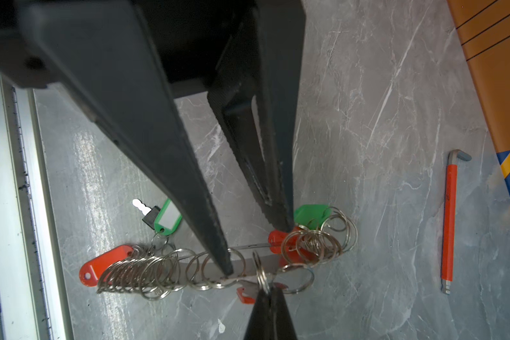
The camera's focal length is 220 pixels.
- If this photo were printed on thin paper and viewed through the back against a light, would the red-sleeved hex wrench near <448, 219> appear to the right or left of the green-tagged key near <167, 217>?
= left
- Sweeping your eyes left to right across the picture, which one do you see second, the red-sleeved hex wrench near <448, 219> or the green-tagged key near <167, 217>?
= the red-sleeved hex wrench
